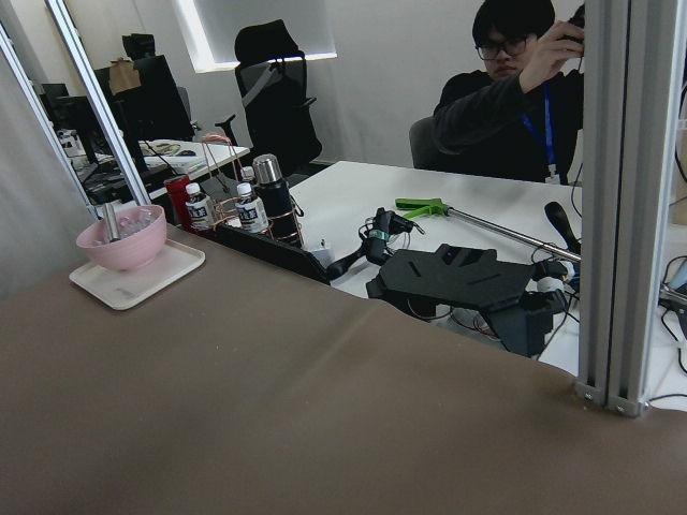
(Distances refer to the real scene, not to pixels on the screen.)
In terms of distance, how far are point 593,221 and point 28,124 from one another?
5.867 ft

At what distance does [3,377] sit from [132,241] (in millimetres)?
343

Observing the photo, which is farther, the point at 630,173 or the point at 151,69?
the point at 151,69

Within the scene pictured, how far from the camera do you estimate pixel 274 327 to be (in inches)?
32.32

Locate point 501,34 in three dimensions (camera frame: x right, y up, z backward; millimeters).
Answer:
(415, 585, -1312)

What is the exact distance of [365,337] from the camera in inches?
29.32

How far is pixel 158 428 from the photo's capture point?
0.681m

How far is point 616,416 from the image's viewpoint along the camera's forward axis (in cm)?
53.2

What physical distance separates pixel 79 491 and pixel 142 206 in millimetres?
739

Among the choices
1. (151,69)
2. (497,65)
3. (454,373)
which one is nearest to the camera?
(454,373)

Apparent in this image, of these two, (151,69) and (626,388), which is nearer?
(626,388)

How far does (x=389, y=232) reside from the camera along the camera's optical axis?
3.444ft

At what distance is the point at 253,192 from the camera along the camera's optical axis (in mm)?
1162

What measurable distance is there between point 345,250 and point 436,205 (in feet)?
0.875

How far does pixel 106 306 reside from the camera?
101.9 cm

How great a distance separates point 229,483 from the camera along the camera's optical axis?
1.895 feet

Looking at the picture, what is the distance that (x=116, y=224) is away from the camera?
1135 millimetres

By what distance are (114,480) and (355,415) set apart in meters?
0.313

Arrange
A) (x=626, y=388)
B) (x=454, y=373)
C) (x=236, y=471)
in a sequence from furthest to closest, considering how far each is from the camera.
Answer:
(x=454, y=373) → (x=236, y=471) → (x=626, y=388)

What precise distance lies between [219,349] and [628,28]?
68.3 centimetres

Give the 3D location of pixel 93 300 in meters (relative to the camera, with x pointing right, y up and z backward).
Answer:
(-0.532, -0.096, -1.052)

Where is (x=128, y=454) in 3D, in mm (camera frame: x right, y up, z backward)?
(-285, -261, -652)

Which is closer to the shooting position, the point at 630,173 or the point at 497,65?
the point at 630,173
